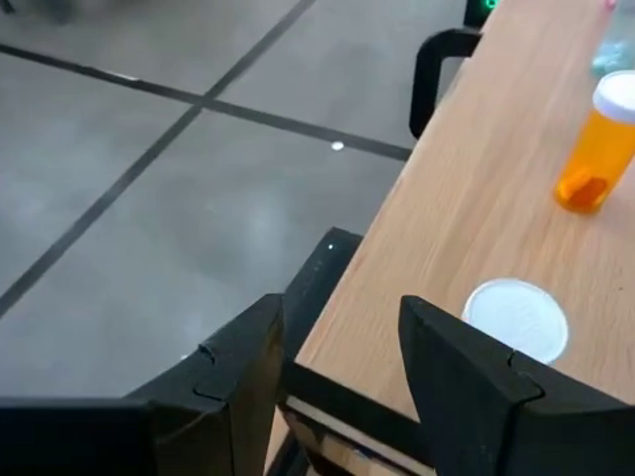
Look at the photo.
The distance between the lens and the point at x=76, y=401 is 3.6 cm.
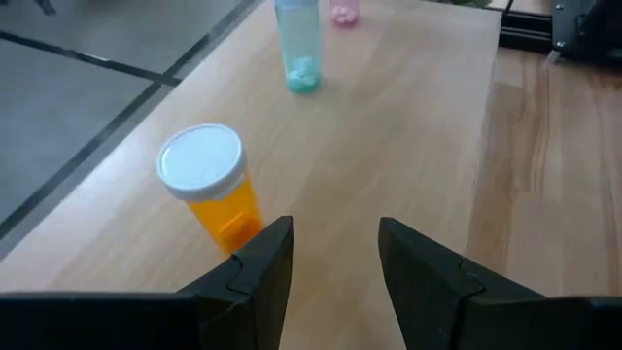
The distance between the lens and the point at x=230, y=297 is 5.6 cm.
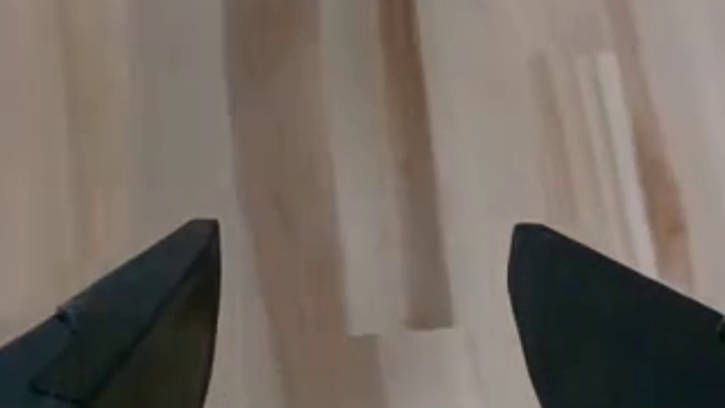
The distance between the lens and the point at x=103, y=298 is 7.7 cm.
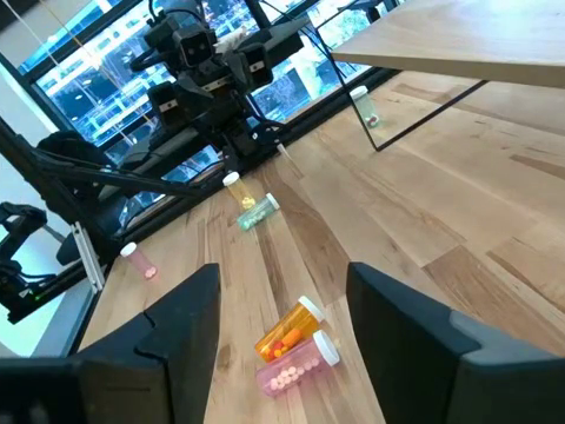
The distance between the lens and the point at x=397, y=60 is 31.0 cm.
